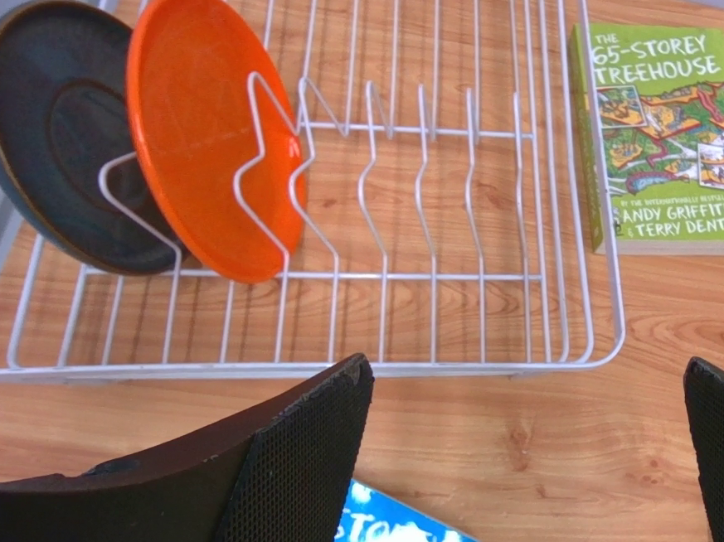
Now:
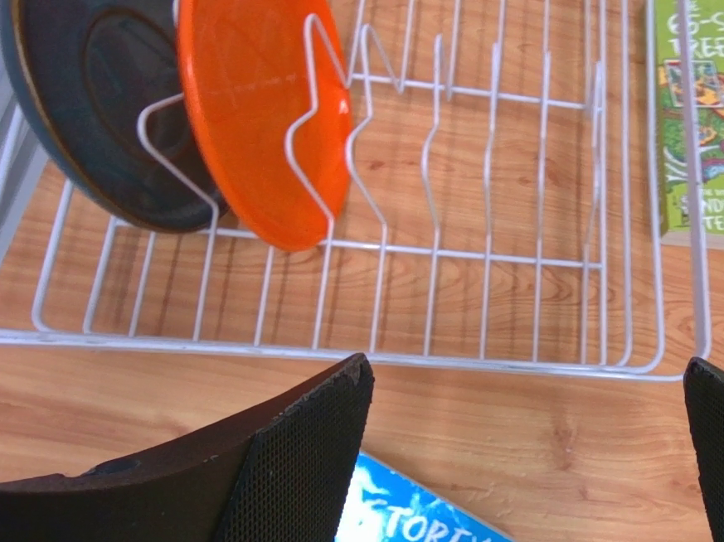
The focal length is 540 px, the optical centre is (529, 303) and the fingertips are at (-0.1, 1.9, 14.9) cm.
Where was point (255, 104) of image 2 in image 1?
[212, 156]
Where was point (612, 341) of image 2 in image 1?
[556, 347]
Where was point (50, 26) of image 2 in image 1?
[16, 99]
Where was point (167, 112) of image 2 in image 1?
[129, 167]
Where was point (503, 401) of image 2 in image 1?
[460, 410]
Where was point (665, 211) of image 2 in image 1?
[599, 223]
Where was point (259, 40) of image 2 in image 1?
[214, 101]
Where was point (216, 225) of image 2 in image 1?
[180, 266]
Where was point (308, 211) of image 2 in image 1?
[264, 247]
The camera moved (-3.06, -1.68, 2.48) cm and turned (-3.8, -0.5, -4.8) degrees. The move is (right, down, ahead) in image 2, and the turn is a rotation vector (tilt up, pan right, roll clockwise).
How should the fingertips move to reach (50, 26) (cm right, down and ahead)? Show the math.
In image 1: (16, 99)
Lens distortion: small
Without the rotation = (16, 99) rotated by (3.8, 0.5, 4.8) degrees = (30, 15)
Parallax in x = 30 - 50 = -20 px
Pixels from centre = 30 - 529 = -499 px
Depth = (focal length * move right - pixels from centre * move ahead) / parallax = (540 * (-3.06) - (-499) * 2.48) / (-20) = (-1652.4 - (-1237.52)) / (-20) = -414.88 / (-20) = 20.7 cm
Right of the camera ≈ -18.6 cm
Down from the camera ≈ -10.8 cm
From the fingertips = (right, down, depth) - fingertips = (-18.6, -10.8, 20.7) - (-0.1, 1.9, 14.9) = (-18.5, -12.7, 5.8) cm
Between the fingers? no
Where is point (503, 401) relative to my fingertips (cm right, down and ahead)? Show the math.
In image 1: (460, 410)
Lens distortion: small
Without the rotation = (460, 410) rotated by (3.8, 0.5, 4.8) degrees = (458, 367)
Parallax in x = 458 - 503 = -45 px
Pixels from centre = 458 - 529 = -71 px
Depth = (focal length * move right - pixels from centre * move ahead) / parallax = (540 * (-3.06) - (-71) * 2.48) / (-45) = (-1652.4 - (-176.08)) / (-45) = -1476.32 / (-45) = 32.8 cm
Right of the camera = (x - centre x) * depth / focal length = (503 - 529) * 32.8 / 540 = -1.6 cm
Down from the camera = (y - centre y) * depth / focal length = (401 - 303) * 32.8 / 540 = 6.0 cm
From the fingertips = (right, down, depth) - fingertips = (-1.6, 6.0, 32.8) - (-0.1, 1.9, 14.9) = (-1.5, 4.1, 17.9) cm
Between the fingers? no
